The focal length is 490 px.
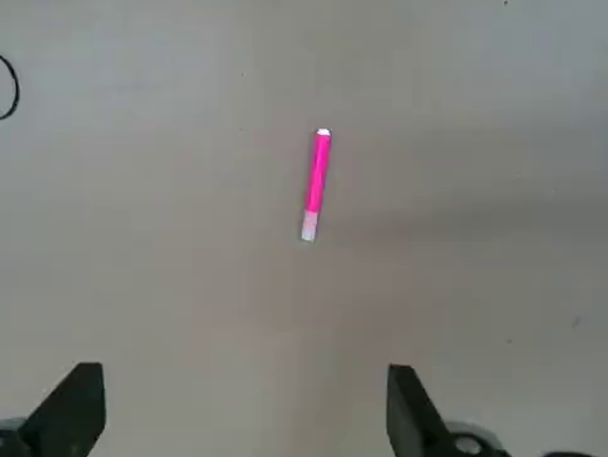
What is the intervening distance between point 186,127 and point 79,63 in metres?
0.142

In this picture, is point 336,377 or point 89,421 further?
point 336,377

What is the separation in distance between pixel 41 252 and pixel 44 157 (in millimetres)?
120

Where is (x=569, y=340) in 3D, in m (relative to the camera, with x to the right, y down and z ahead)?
(0.336, 0.141, 0.635)

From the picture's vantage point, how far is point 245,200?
1.893 ft

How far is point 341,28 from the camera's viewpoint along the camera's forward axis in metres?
0.532

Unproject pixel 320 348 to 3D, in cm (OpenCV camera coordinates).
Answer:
(2.0, 15.4, 62.9)

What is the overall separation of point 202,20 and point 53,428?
1.655 ft

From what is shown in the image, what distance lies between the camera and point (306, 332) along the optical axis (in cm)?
62.3

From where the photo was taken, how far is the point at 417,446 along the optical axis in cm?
11.1

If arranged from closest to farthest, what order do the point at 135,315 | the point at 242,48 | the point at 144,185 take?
the point at 242,48, the point at 144,185, the point at 135,315

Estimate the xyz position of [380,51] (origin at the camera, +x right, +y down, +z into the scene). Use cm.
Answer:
(8.4, -19.7, 53.9)

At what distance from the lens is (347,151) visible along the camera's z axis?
22.26 inches

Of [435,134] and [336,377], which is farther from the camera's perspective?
[336,377]

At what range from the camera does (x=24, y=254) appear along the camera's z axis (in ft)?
1.925

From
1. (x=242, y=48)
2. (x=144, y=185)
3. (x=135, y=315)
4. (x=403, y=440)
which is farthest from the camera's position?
(x=135, y=315)

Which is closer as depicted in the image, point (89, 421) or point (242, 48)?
point (89, 421)

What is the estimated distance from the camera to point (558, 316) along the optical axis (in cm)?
62.6

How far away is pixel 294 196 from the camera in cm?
57.7

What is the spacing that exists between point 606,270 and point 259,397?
0.463 m

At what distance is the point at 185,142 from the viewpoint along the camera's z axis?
0.558 metres

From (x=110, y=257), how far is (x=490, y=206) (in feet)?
1.527

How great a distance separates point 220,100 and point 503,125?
32.6cm
